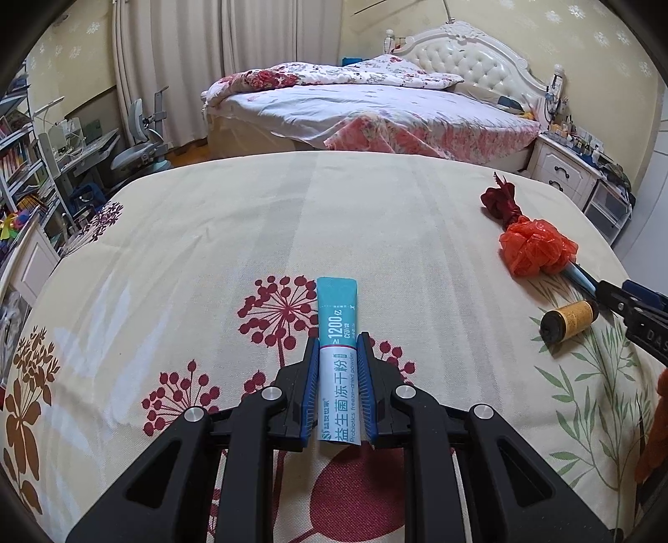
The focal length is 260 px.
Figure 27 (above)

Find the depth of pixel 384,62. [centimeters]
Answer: around 170.8 cm
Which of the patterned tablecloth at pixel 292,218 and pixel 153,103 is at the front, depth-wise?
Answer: the patterned tablecloth at pixel 292,218
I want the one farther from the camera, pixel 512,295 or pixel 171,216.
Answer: pixel 171,216
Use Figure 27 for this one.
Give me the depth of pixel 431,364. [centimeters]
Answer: around 12.8 cm
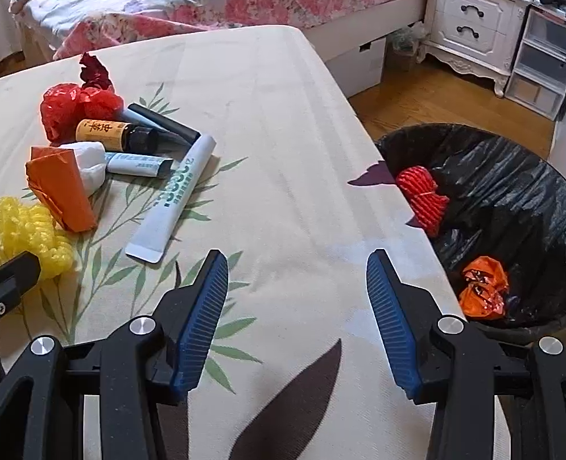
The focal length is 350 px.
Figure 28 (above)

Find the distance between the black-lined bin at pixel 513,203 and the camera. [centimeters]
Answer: around 33.5 cm
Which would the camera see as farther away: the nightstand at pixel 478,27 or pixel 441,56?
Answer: pixel 441,56
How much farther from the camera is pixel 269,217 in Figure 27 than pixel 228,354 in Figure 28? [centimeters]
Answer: 6.0 cm
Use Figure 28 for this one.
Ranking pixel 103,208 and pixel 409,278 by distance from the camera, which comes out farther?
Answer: pixel 103,208
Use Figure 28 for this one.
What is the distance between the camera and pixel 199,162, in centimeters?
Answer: around 21.5 cm
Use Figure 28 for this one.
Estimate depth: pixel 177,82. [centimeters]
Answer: around 31.0 cm
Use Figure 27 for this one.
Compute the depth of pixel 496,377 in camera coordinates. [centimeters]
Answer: around 12.0 cm
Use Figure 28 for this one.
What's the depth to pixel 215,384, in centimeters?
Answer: around 14.3 cm
